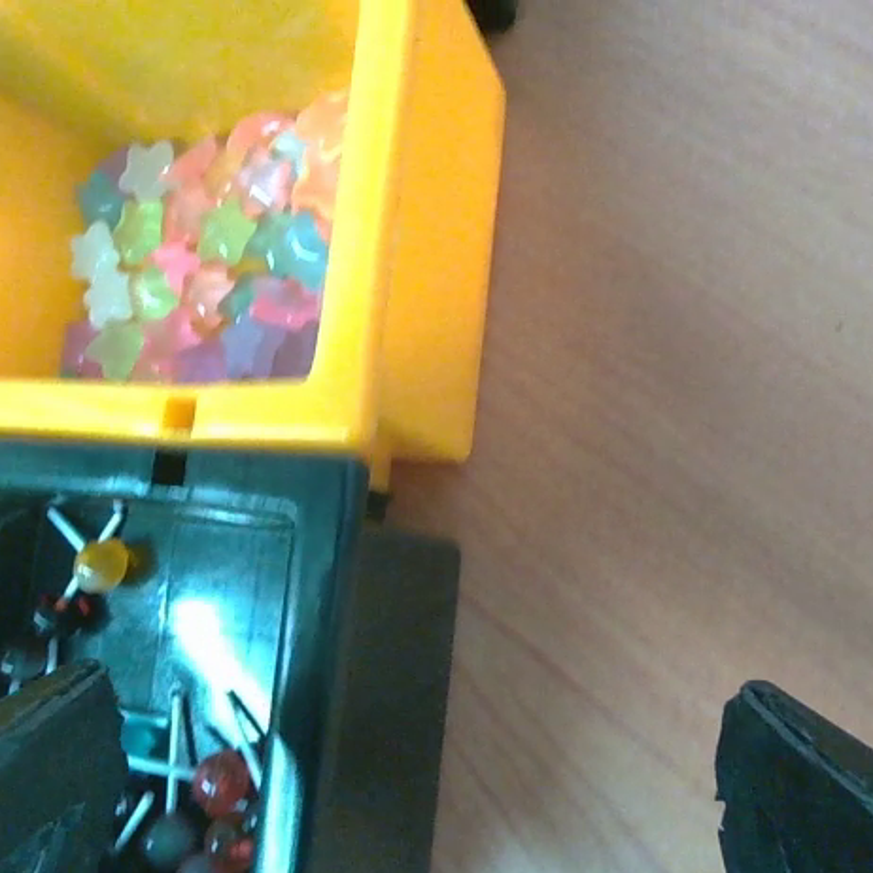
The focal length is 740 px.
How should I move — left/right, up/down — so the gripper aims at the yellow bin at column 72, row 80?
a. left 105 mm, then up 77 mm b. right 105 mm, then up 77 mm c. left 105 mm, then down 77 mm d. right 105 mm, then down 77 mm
a.

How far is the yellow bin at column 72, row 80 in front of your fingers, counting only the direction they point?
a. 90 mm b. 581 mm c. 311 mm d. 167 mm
d.

